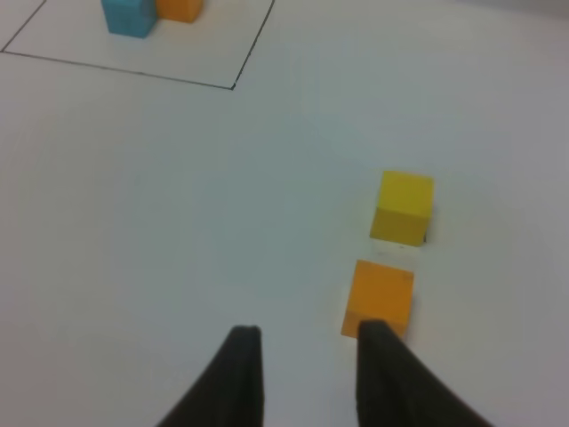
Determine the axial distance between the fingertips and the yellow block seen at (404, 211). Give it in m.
0.274 m
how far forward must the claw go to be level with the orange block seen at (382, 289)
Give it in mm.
217 mm
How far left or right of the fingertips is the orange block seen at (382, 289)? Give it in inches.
Right: 2.5 in
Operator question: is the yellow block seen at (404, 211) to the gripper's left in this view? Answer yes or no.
No
